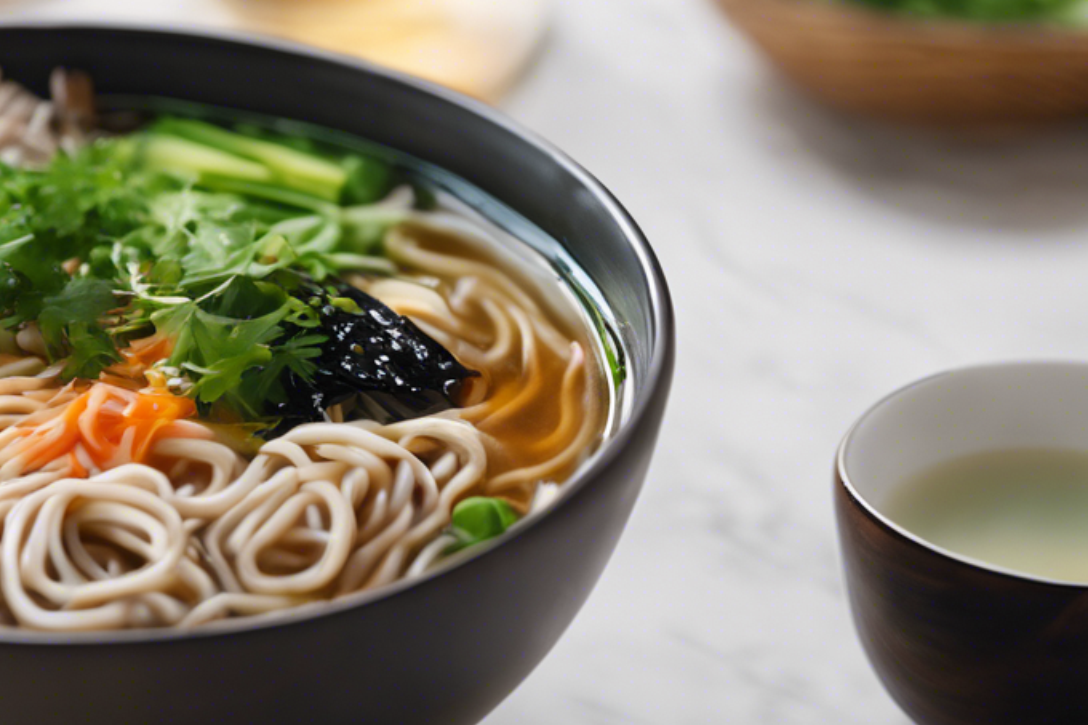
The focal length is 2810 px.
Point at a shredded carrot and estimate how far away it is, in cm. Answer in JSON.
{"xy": [106, 428], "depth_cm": 38.7}
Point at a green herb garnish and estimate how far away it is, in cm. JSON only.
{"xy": [154, 256], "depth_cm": 42.3}
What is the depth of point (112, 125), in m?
0.465
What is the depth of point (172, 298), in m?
0.412
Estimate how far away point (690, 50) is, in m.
0.628
